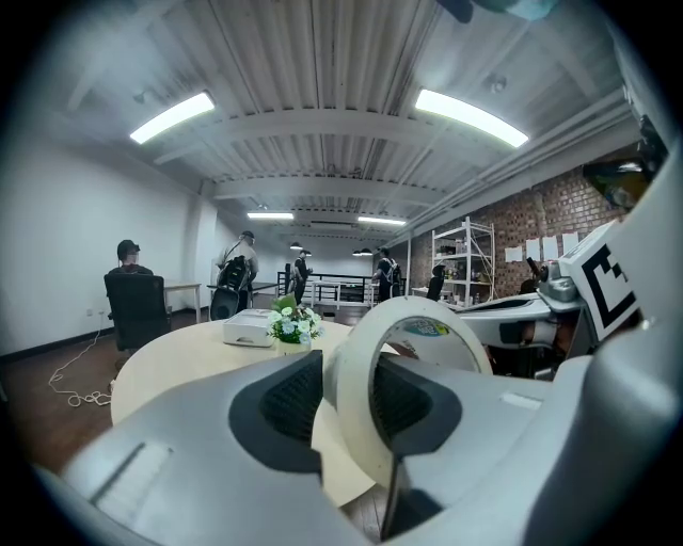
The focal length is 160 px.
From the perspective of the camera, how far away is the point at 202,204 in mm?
2645

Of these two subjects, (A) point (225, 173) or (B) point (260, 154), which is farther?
(A) point (225, 173)

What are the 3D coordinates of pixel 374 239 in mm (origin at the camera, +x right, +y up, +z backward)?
(1163, 1165, -5509)

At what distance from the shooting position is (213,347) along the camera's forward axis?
479 mm

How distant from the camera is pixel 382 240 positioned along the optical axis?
18.114 feet

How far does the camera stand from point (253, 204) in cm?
428.7

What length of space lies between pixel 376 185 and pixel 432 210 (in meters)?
1.440

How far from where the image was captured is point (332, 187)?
9.857ft

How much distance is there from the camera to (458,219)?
115.17 inches

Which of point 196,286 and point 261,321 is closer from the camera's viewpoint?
point 261,321

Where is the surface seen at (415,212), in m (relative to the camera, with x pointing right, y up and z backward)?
(2.191, 1.758, -4.310)

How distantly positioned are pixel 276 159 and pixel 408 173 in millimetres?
2237

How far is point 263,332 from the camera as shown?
21.51 inches

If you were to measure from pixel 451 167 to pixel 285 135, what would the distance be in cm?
272.8

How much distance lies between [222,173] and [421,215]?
4.570m

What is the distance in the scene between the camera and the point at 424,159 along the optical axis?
2127 millimetres

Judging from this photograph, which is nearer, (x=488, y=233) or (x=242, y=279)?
(x=242, y=279)
